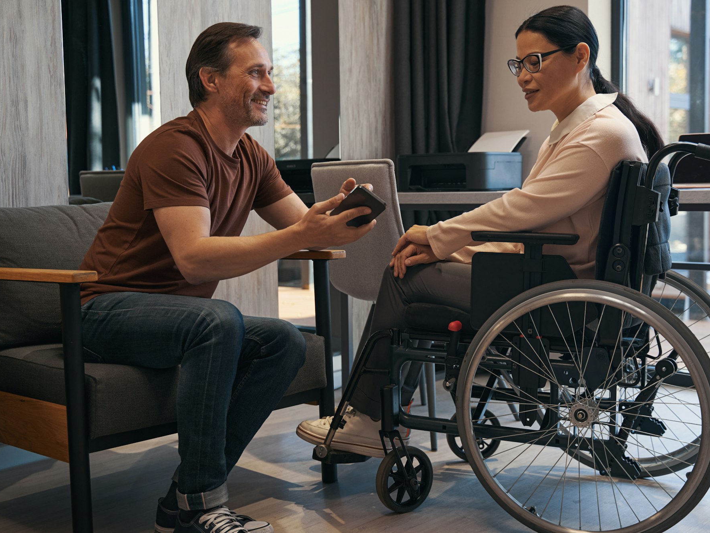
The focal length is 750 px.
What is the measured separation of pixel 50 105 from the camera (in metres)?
2.33

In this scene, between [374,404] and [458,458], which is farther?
[458,458]

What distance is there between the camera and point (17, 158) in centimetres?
226

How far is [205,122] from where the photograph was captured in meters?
1.87

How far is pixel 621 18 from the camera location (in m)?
3.40

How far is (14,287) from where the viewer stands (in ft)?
6.12

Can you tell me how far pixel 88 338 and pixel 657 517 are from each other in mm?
1273

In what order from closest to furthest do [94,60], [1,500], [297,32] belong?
[1,500]
[94,60]
[297,32]

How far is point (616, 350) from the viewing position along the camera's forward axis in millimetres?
1575

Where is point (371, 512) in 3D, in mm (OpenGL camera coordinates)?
(42, -613, -1884)

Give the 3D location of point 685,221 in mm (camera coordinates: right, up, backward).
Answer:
(1556, 213, -3536)

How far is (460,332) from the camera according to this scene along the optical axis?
171 cm

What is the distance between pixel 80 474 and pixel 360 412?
26.1 inches

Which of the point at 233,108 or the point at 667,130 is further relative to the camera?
the point at 667,130

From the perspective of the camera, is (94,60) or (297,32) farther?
(297,32)

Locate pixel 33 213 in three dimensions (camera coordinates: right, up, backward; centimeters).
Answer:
(-85, 14, -200)

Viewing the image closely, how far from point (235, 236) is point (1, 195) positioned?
0.84 m

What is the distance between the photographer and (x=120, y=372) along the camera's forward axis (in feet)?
5.34

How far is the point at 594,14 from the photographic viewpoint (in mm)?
3300

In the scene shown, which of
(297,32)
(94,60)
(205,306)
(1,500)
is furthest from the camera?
(297,32)

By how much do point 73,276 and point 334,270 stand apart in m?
1.17

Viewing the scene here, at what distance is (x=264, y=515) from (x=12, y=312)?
0.80 m

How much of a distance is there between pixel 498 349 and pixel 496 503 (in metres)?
0.48
